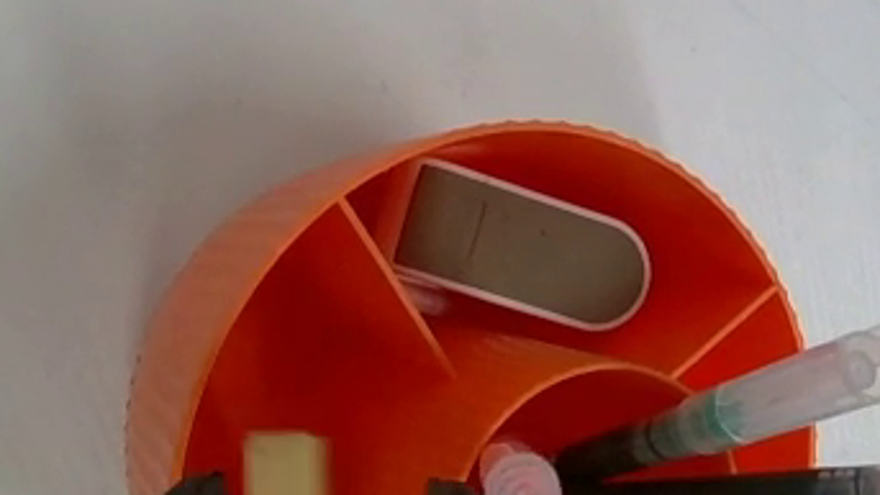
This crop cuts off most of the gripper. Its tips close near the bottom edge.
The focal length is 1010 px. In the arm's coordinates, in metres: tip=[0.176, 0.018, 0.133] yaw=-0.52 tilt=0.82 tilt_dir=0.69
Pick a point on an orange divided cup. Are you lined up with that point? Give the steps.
Orange divided cup: pixel (286, 327)
Going straight down, the gripper lands at: (174, 381)
Offset right in the image ≈ 0.023 m
Offset up in the image ≈ 0.016 m
Image right, in the arm's axes = (cos(yaw), sin(yaw)) = (cos(-0.52), sin(-0.52)) = (0.868, -0.497)
Image up, in the arm's axes = (-sin(yaw), cos(yaw)) = (0.497, 0.868)
Move = offset right × image right + offset up × image up = 0.023 × (0.868, -0.497) + 0.016 × (0.497, 0.868) = (0.028, 0.002) m
Goal = tip + move = (0.176, 0.018) + (0.028, 0.002) = (0.204, 0.020) m
Length of the move = √(0.028² + 0.002²) = 0.028 m
Lined up (within 0.02 m)? 0.028 ≥ 0.02, so no
